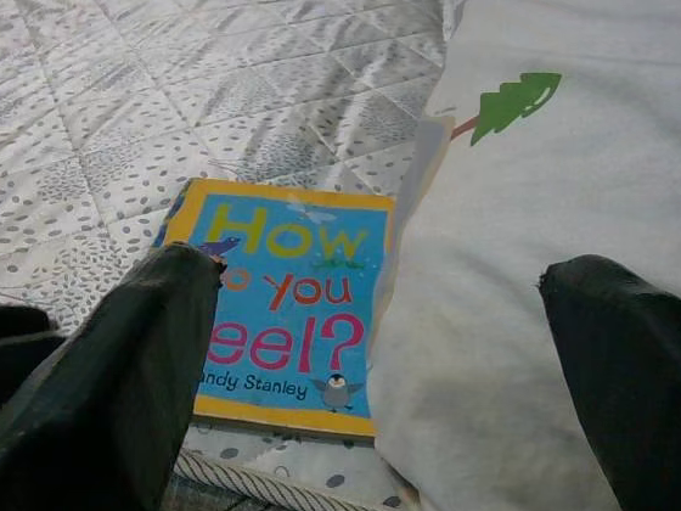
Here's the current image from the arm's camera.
Depth estimate for the pillow located at (564, 206), please. About 7.1 in
Estimate the camera's range to the book located at (281, 309). About 11.8 in
Is the spot at pixel (246, 43) nearer than 50 in to the camera or not? Yes
which one is more distant the spot at pixel (622, 417) or the spot at pixel (364, 251) The spot at pixel (364, 251)
the depth at the spot at pixel (9, 286)? About 12.4 in
Work out how far the spot at pixel (451, 127) is from the camera's viewpoint. About 10.5 in
Please tell me the depth of the spot at pixel (71, 162) as seen from the camera. About 16.3 in
